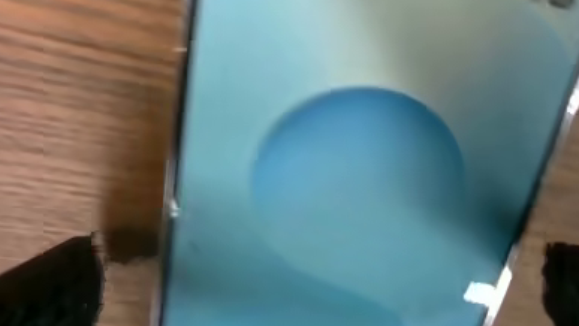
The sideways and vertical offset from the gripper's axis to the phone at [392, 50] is 0.5in right and 1.6in up.
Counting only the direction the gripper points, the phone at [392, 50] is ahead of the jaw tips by 0.5in.
